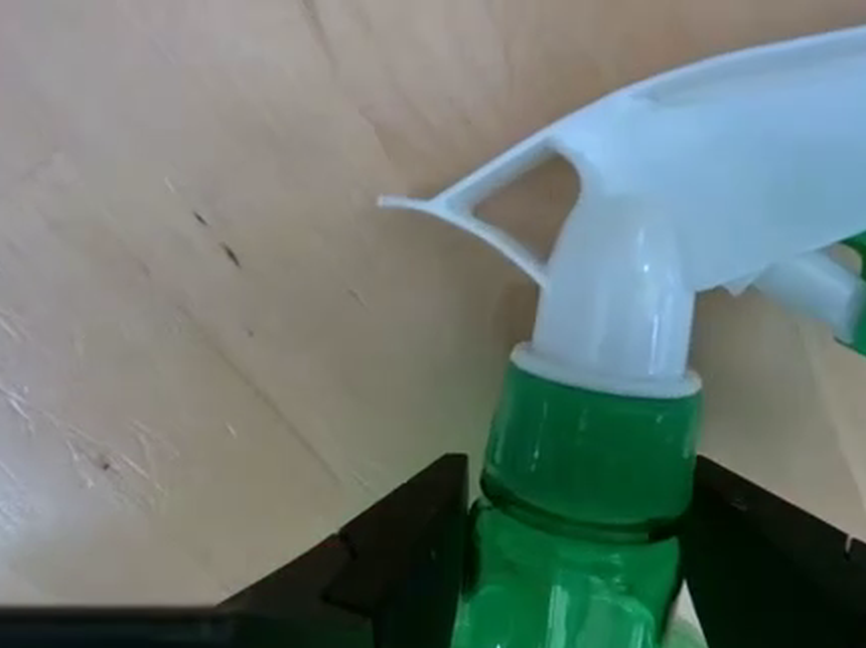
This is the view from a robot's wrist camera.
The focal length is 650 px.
Input: In the photo, does the green spray bottle appear to the left of the hand?
Output: Nope.
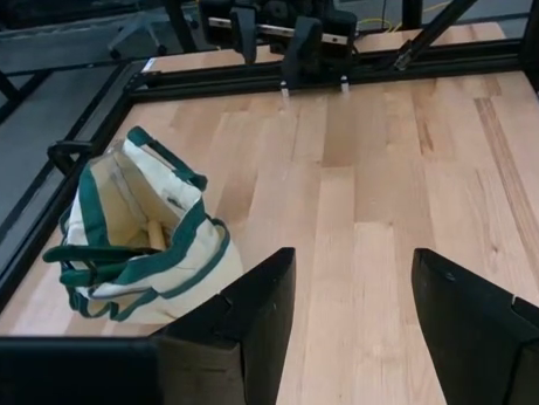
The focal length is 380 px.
Input: In the photo, does the wooden handle appear to the left of the hand?
Output: Yep.
